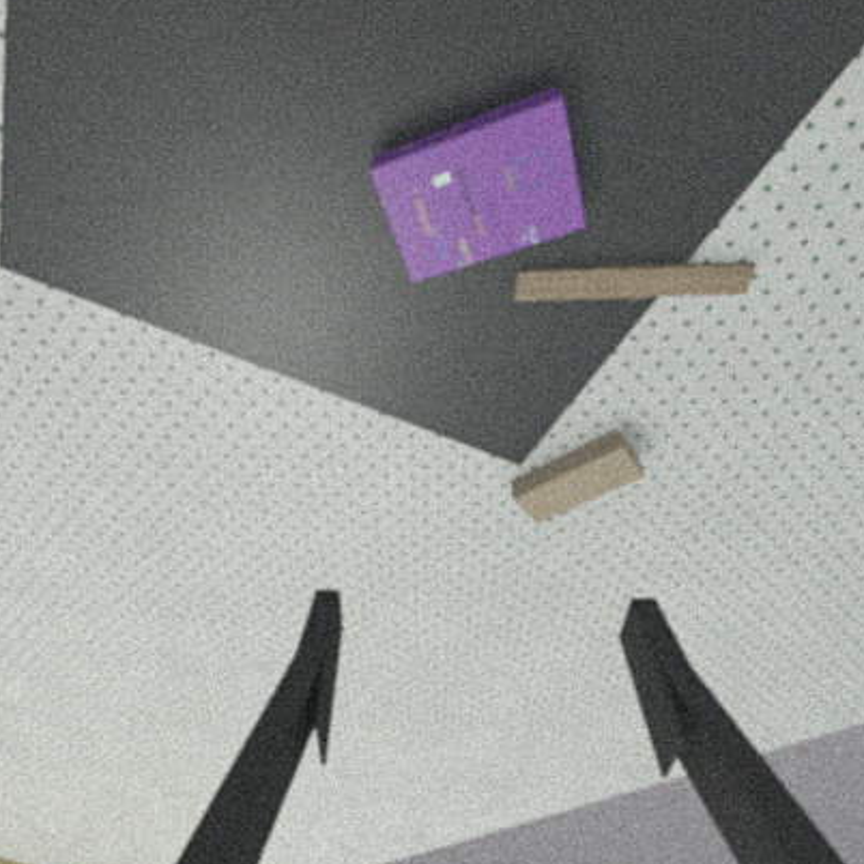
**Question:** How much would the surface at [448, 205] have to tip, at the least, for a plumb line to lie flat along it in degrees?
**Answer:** 90 deg

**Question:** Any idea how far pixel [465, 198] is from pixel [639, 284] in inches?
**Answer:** 3.9 in

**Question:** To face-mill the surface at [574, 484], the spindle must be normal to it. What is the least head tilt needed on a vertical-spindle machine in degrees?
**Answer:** 1 deg

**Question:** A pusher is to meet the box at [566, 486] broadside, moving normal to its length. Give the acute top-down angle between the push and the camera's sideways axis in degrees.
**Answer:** 54 deg

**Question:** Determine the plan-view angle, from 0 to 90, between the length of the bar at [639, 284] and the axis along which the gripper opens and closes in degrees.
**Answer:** 3 deg

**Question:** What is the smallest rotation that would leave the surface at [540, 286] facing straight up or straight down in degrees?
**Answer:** 0 deg

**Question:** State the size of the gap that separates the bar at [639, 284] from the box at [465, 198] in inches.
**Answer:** 0.7 in

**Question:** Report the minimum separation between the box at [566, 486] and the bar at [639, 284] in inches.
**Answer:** 3.4 in

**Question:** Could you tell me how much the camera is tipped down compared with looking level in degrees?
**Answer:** 50 deg

